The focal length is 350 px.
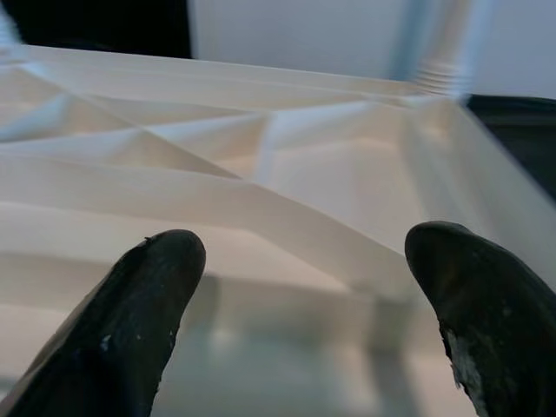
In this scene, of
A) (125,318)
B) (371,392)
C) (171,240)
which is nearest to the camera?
(125,318)

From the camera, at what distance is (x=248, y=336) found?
5.29 inches

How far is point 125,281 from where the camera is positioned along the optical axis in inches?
2.70

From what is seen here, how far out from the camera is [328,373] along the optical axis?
127 mm

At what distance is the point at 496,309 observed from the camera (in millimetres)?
66

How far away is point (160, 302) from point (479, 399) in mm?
66

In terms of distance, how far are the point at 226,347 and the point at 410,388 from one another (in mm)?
67

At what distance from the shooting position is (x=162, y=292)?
0.073 m

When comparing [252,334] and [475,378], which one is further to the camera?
[252,334]

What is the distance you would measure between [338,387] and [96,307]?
0.093 metres

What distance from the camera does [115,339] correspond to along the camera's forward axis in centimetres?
5.9

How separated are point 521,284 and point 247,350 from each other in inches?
3.74

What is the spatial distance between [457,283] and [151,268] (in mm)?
66

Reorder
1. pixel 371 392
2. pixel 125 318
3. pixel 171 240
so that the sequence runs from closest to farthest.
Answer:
pixel 125 318 < pixel 171 240 < pixel 371 392

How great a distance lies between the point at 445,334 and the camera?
83 millimetres

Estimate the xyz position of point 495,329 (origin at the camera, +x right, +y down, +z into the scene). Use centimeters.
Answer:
(4.0, 2.3, 6.4)

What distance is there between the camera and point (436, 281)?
0.283 feet

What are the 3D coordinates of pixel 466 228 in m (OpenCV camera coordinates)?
(0.047, 0.006, 0.088)

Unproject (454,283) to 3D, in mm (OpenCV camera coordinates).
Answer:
(39, 17, 78)

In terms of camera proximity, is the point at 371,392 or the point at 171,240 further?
the point at 371,392

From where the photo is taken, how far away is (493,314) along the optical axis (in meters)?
0.066

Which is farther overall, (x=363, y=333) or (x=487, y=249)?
(x=363, y=333)
